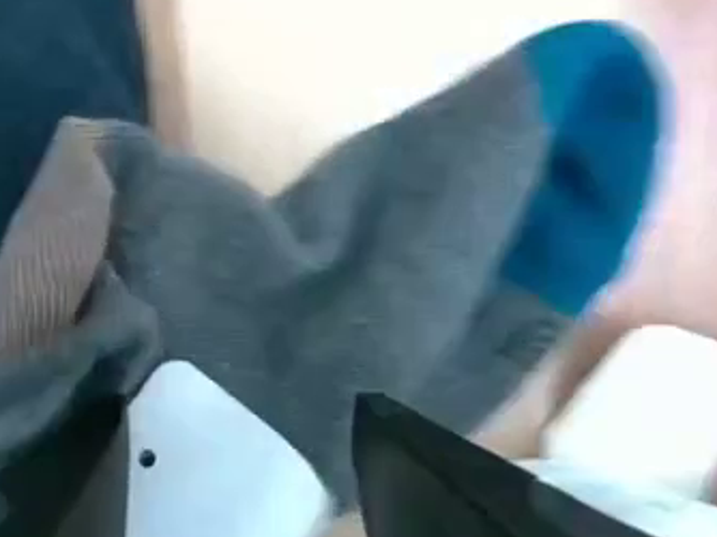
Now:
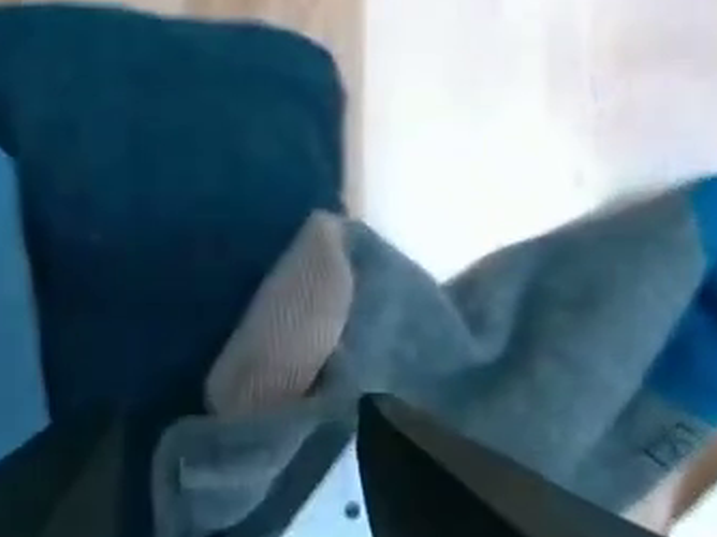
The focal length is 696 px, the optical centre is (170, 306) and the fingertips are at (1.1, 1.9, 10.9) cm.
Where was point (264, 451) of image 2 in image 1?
[37, 395]
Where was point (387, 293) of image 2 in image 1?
[172, 203]
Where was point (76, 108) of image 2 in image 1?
out of view
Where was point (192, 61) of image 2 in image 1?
out of view
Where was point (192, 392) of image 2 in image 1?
out of view
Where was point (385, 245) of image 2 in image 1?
[161, 150]
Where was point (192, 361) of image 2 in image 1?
out of view
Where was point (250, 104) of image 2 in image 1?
out of view
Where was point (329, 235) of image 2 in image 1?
[82, 144]
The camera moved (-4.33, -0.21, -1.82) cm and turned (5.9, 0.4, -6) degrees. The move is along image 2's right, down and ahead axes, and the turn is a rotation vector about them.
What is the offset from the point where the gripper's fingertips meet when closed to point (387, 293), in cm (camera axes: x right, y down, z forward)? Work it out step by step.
In image 1: (172, 203)
Lens distortion: small
With the camera's turn undone = (172, 203) rotated by (-5.9, -0.4, 6) degrees = (174, 276)
Shift in x = 174 - 387 = -213 px
Pixels from centre = 174 - 170 = 4 px
Depth = (focal length * move right - pixels from centre * move ahead) / shift = (696 * (-4.33) - 4 * (-1.82)) / (-213) = (-3013.68 - (-7.28)) / (-213) = -3006.4 / (-213) = 14.1 cm
Right of the camera = (x - centre x) * depth / focal length = (387 - 170) * 14.1 / 696 = 4.4 cm
Down from the camera = (y - centre y) * depth / focal length = (293 - 306) * 14.1 / 696 = -0.3 cm
Offset = (right, down, depth) - fingertips = (4.4, -0.3, 14.1) - (1.1, 1.9, 10.9) = (3.3, -2.2, 3.2) cm
Between the fingers? no
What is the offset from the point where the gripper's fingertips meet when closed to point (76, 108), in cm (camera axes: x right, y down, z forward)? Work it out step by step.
In image 1: out of view, so can't triangulate
Depth ≈ 12.5 cm
Right of the camera = (x - centre x) * depth / focal length = (76 - 170) * 12.5 / 696 = -1.7 cm
Down from the camera = (y - centre y) * depth / focal length = (108 - 306) * 12.5 / 696 = -3.6 cm
Offset = (right, down, depth) - fingertips = (-1.7, -3.6, 12.5) - (1.1, 1.9, 10.9) = (-2.8, -5.5, 1.6) cm
Between the fingers? no
